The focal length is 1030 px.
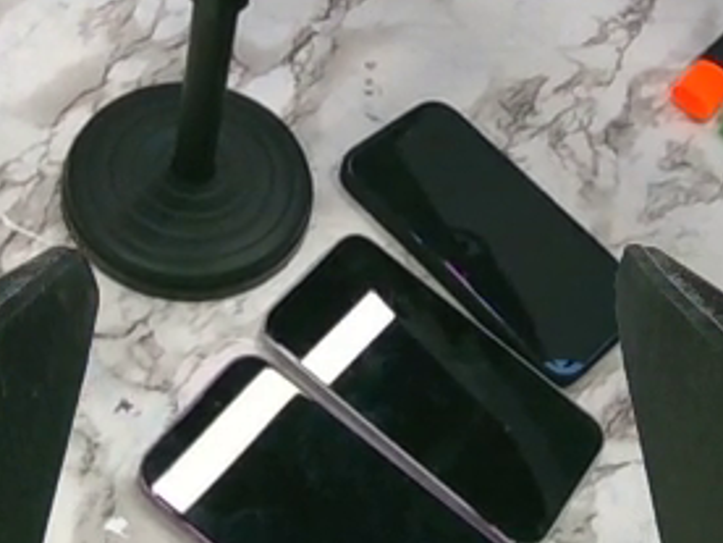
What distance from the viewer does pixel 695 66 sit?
57.5 centimetres

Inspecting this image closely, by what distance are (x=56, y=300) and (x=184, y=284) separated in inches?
12.14

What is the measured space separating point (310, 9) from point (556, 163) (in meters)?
0.158

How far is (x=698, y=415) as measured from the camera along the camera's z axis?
0.111m

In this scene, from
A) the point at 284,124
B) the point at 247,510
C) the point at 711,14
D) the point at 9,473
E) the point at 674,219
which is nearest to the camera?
the point at 9,473

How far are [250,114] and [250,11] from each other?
84 millimetres

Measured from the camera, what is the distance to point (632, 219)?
1.721 feet

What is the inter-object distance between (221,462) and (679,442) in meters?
0.307

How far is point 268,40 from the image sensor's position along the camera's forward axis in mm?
533

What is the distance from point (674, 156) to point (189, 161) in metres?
0.270

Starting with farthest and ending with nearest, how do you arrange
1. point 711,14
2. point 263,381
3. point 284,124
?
point 711,14, point 284,124, point 263,381

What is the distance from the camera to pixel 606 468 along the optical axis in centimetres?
45.1

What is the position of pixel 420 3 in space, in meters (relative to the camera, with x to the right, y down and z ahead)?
(0.034, -0.152, 0.572)

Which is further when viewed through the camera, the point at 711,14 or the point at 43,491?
the point at 711,14

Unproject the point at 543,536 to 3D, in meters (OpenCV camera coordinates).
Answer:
(0.072, 0.104, 0.419)

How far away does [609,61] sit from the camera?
0.583 metres

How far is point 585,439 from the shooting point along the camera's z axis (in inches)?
17.51

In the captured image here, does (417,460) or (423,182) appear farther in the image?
(423,182)

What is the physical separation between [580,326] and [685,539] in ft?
1.174

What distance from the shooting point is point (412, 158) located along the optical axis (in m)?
0.499

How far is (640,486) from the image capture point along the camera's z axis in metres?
0.449

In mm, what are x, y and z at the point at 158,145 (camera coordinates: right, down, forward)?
(-91, -57, 464)

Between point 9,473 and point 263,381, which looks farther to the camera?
point 263,381
